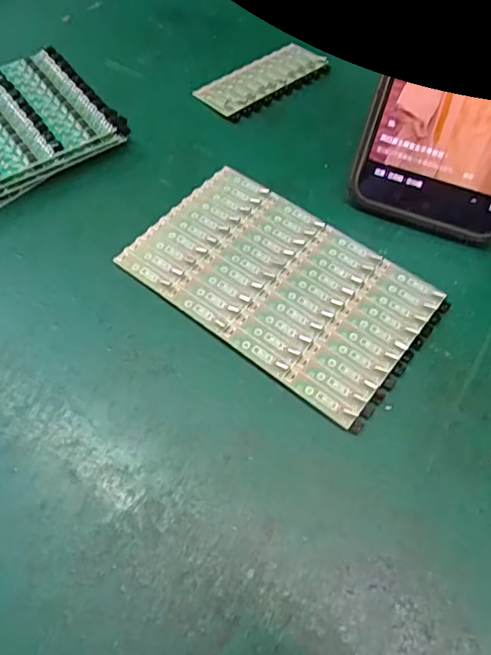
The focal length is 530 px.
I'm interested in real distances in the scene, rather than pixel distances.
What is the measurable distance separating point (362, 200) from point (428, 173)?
0.106ft

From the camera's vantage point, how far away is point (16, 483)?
19.0cm

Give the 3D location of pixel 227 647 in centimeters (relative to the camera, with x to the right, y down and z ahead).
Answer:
(-0.6, 10.1, 16.5)

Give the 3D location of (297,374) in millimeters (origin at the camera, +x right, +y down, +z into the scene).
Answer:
(21, 19, 210)

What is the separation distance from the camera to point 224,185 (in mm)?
263

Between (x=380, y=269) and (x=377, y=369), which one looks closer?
(x=377, y=369)

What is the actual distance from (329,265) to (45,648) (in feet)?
0.59

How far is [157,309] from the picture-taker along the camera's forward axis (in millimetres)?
226

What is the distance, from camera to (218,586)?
174 mm

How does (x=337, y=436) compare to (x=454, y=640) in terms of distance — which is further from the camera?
(x=337, y=436)

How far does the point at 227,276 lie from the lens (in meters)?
0.23

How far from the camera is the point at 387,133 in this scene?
9.39 inches

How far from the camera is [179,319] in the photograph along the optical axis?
0.22m

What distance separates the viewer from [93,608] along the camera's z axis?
0.560ft

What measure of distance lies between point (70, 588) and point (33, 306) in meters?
0.12

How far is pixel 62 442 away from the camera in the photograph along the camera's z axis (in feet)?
0.65

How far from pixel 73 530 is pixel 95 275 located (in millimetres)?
109

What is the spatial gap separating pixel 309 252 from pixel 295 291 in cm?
2.3

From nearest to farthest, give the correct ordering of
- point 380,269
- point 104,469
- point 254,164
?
point 104,469 → point 380,269 → point 254,164

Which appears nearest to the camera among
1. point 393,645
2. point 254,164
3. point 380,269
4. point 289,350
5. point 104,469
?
point 393,645

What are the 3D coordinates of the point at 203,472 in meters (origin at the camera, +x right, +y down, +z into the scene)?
(-0.016, 0.054, 0.194)

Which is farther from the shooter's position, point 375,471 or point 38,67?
point 38,67

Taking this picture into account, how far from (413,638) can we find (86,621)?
10.5 centimetres
